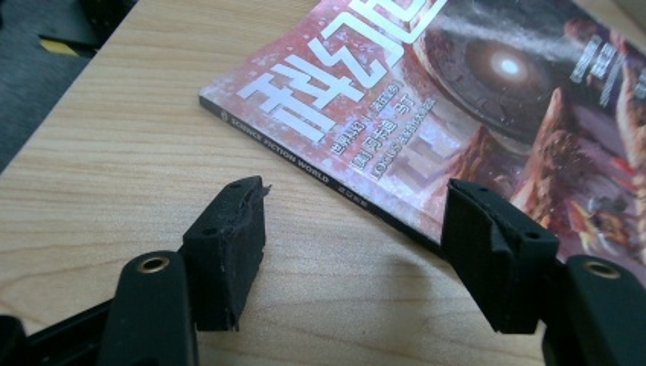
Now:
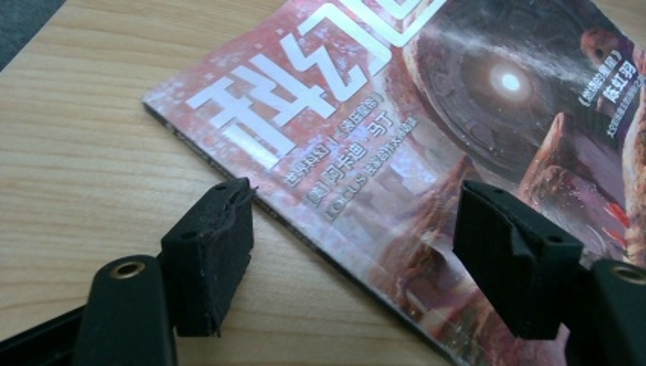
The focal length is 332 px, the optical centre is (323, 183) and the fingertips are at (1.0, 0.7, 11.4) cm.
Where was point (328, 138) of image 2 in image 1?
[362, 116]
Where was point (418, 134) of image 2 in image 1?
[437, 111]
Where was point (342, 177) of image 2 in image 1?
[379, 146]
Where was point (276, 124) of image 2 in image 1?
[316, 107]
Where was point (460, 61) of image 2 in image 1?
[464, 52]
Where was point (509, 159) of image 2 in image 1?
[520, 126]
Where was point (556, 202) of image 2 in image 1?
[567, 158]
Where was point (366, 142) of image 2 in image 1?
[395, 118]
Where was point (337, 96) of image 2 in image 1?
[363, 84]
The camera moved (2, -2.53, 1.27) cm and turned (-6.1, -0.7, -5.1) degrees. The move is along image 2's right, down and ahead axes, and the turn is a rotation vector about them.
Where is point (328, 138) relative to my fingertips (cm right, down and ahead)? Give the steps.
In image 1: (362, 116)
Lens distortion: small
Corrected for the turn = (362, 116) rotated by (6.1, 0.7, 5.1) degrees = (375, 82)
Disparity in y = 82 - 138 = -56 px
Pixels from centre = 82 - 183 = -101 px
Depth = (focal length · move down - pixels from centre · move ahead) / disparity = (332 · (-2.53) - (-101) · 1.27) / (-56) = (-839.96 - (-128.27)) / (-56) = -711.69 / (-56) = 12.7 cm
Right of the camera = (x - centre x) · depth / focal length = (328 - 323) · 12.7 / 332 = 0.2 cm
Down from the camera = (y - centre y) · depth / focal length = (138 - 183) · 12.7 / 332 = -1.7 cm
Offset = (right, down, depth) - fingertips = (0.2, -1.7, 12.7) - (1.0, 0.7, 11.4) = (-0.8, -2.4, 1.3) cm
Between the fingers? no
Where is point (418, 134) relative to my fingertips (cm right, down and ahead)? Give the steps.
In image 1: (437, 111)
Lens distortion: small
Corrected for the turn = (437, 111) rotated by (6.1, 0.7, 5.1) degrees = (453, 84)
Disparity in y = 84 - 134 = -50 px
Pixels from centre = 84 - 183 = -99 px
Depth = (focal length · move down - pixels from centre · move ahead) / disparity = (332 · (-2.53) - (-99) · 1.27) / (-50) = (-839.96 - (-125.73)) / (-50) = -714.23 / (-50) = 14.3 cm
Right of the camera = (x - centre x) · depth / focal length = (418 - 323) · 14.3 / 332 = 4.1 cm
Down from the camera = (y - centre y) · depth / focal length = (134 - 183) · 14.3 / 332 = -2.1 cm
Offset = (right, down, depth) - fingertips = (4.1, -2.1, 14.3) - (1.0, 0.7, 11.4) = (3.1, -2.8, 2.9) cm
Between the fingers? no
